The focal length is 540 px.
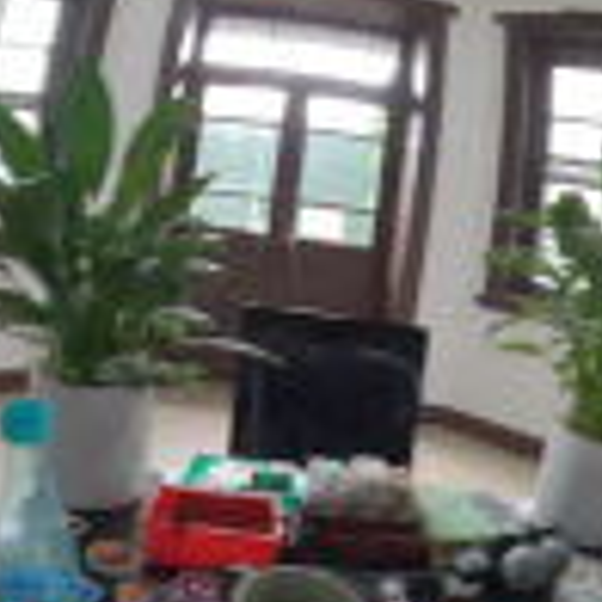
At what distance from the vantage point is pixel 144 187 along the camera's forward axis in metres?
0.581

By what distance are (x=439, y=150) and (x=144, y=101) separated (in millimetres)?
1960

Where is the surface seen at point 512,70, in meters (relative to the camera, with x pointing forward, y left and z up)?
(3.291, -1.479, 1.666)

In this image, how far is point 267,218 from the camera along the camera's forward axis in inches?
151.15

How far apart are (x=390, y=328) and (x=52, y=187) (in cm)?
91.0

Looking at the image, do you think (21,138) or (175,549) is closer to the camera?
(175,549)

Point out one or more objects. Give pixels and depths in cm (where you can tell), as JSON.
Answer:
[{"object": "blue-tinted bottle", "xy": [39, 537], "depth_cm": 27.9}, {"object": "red box", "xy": [211, 519]}]

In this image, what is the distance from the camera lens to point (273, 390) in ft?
3.569

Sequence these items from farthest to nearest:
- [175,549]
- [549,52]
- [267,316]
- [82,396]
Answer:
1. [549,52]
2. [267,316]
3. [82,396]
4. [175,549]

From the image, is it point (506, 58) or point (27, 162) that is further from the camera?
point (506, 58)

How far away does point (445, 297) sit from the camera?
11.610ft

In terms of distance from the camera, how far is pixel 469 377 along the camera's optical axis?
3.565 metres

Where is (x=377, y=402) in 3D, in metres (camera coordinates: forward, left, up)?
(1.061, -0.156, -0.200)

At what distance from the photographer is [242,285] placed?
385.8cm

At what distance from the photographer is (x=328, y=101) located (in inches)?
147.36

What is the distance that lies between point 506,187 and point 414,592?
3321mm

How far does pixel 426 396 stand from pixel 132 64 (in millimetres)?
3045

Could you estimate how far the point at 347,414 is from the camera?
3.495ft
